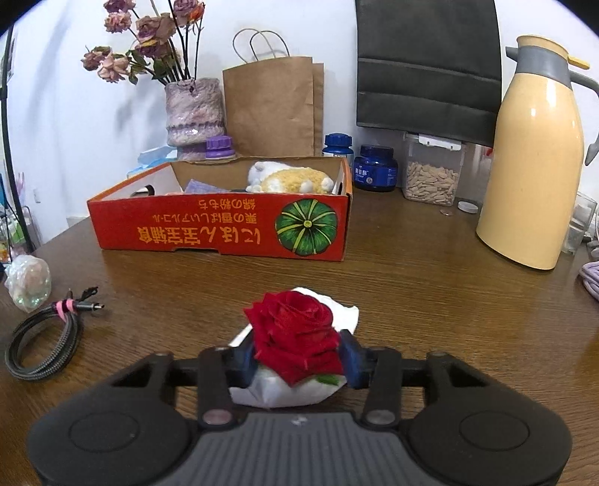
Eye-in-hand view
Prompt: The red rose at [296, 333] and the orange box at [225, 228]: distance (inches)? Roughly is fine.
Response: Close to 7 inches.

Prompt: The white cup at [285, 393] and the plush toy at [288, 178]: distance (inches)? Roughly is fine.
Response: Close to 9 inches.

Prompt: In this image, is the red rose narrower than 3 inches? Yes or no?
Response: yes

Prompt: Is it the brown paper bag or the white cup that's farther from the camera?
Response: Probably the brown paper bag.

